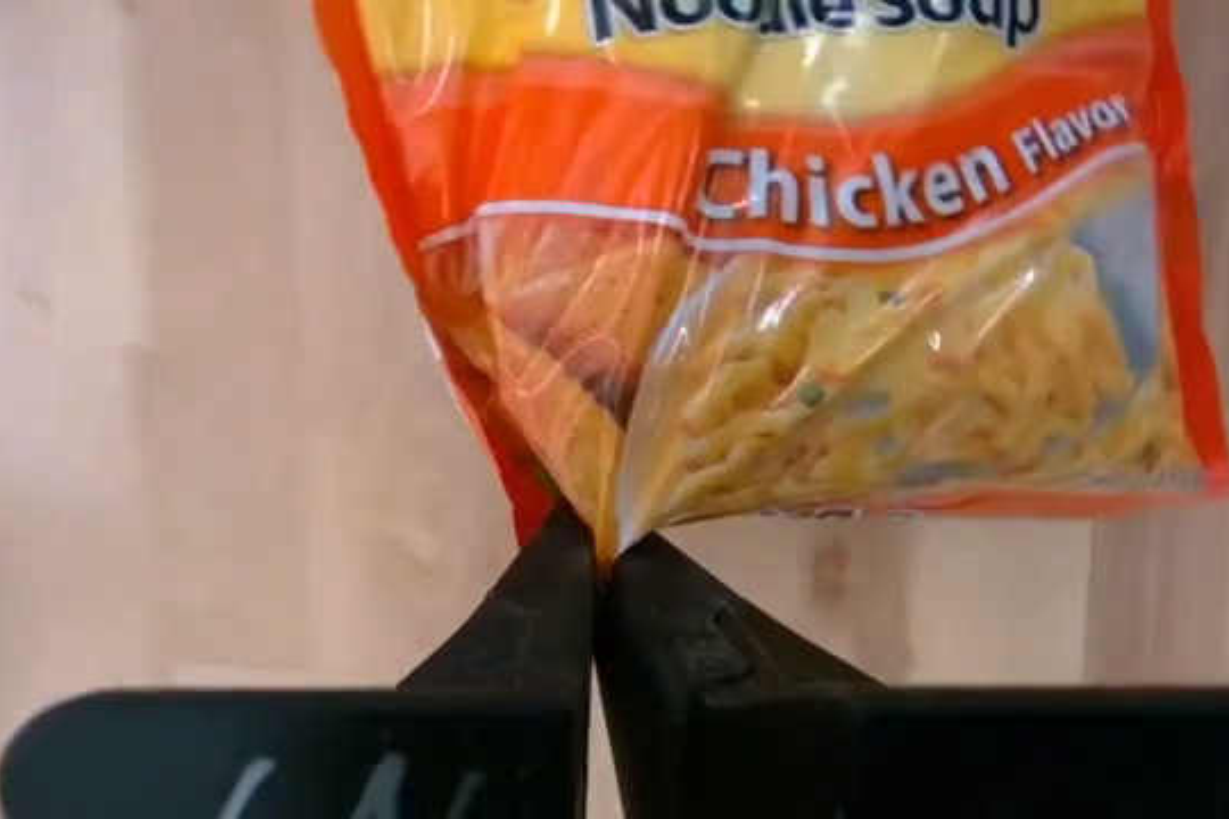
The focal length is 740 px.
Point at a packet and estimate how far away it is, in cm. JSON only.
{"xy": [793, 226], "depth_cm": 9.4}
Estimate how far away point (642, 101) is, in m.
0.091
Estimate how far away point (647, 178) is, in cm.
9.1
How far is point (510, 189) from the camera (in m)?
0.095
